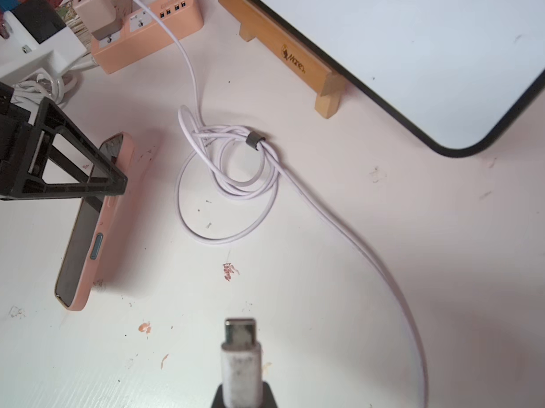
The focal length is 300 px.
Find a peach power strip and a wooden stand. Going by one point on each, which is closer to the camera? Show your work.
Peach power strip: pixel (140, 39), depth ≈ 40.9 cm
Wooden stand: pixel (258, 26), depth ≈ 29.5 cm
Compare the depths: 29.5 < 40.9
Closer: wooden stand
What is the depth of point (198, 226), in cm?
29.9
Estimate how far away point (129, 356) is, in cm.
27.1
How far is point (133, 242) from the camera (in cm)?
31.6
